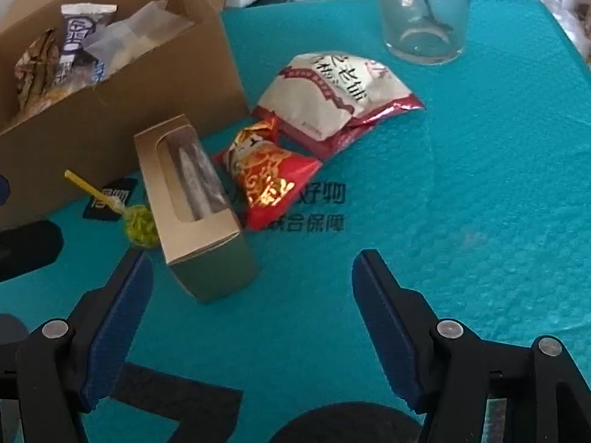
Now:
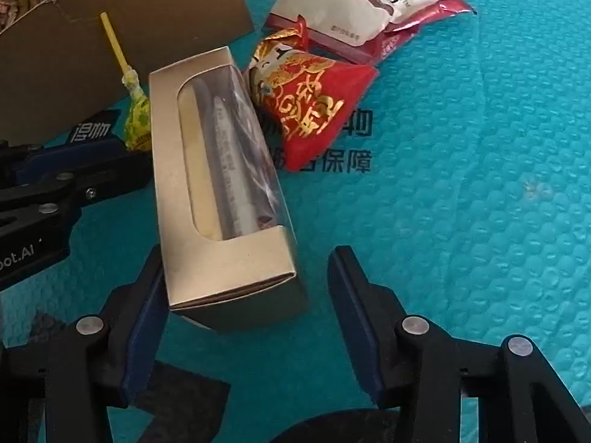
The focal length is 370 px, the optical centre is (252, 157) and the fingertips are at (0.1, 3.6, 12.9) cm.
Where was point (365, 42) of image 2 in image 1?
[326, 138]
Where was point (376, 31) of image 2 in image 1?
[336, 129]
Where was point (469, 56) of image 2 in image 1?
[423, 135]
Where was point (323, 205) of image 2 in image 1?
[306, 256]
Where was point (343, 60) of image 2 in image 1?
[302, 152]
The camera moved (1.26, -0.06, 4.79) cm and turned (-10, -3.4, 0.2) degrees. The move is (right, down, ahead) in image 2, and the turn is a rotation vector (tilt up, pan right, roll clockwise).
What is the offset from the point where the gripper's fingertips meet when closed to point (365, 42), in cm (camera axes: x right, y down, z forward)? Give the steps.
In image 1: (326, 138)
Lens distortion: too large to triangulate
Depth by eye ≈ 15.2 cm
Right of the camera ≈ 5.0 cm
Down from the camera ≈ -5.1 cm
From the fingertips = (right, down, depth) - fingertips = (5.0, -5.1, 15.2) - (0.1, 3.6, 12.9) = (4.9, -8.7, 2.3) cm
Would the fingertips close on that exact spot? no
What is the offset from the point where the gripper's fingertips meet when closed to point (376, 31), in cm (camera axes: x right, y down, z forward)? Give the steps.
In image 1: (336, 129)
Lens distortion: too large to triangulate
Depth by eye ≈ 15.3 cm
Right of the camera ≈ 5.6 cm
Down from the camera ≈ -5.7 cm
From the fingertips = (right, down, depth) - fingertips = (5.6, -5.7, 15.3) - (0.1, 3.6, 12.9) = (5.5, -9.3, 2.4) cm
Would the fingertips close on that exact spot? no
